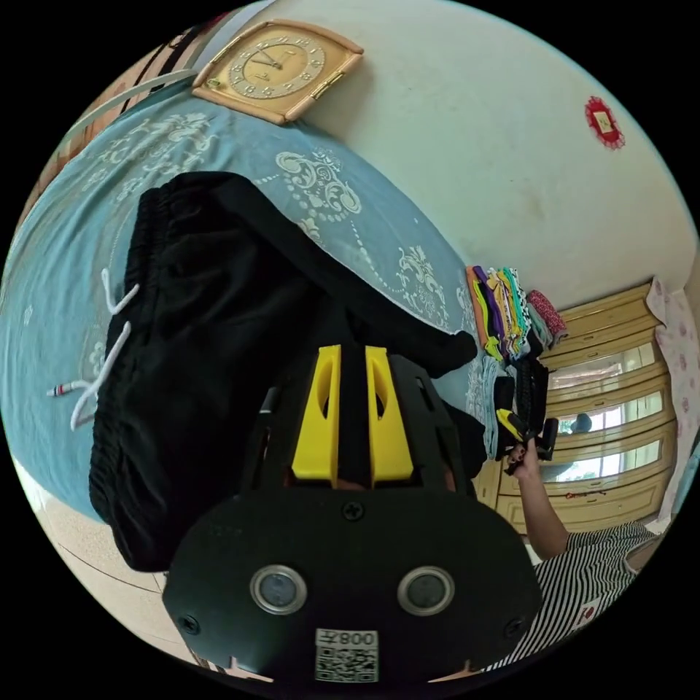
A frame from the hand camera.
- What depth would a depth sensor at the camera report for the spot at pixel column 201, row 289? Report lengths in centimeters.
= 17.4
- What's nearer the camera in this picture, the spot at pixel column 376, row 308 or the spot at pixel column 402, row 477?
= spot at pixel column 402, row 477
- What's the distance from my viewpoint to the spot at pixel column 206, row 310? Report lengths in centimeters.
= 17.6
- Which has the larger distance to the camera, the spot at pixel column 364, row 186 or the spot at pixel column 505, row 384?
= spot at pixel column 505, row 384
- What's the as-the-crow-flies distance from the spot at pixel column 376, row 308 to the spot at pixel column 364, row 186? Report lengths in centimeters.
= 41.5
